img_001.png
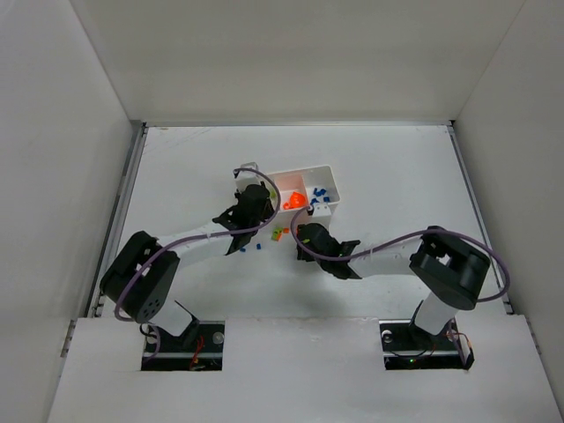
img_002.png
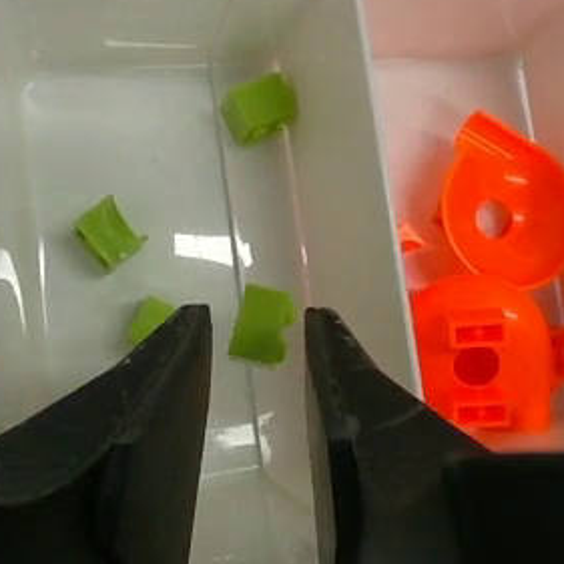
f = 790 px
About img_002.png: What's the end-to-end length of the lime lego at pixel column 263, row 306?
2.3 cm
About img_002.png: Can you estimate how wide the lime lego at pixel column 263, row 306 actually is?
1.5 cm
